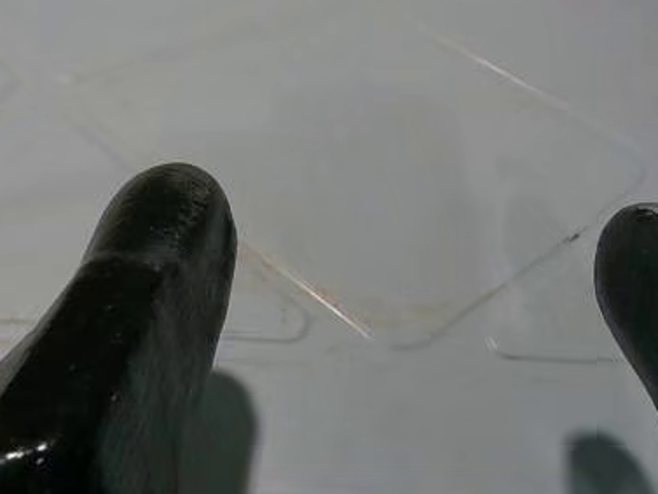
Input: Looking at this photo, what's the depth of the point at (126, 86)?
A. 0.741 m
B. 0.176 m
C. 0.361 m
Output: B
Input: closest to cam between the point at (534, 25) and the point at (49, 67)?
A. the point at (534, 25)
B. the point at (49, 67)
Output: B
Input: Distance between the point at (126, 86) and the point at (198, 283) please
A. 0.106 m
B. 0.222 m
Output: A
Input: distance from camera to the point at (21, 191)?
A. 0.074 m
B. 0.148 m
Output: B
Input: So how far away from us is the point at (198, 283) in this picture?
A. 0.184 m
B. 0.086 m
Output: B
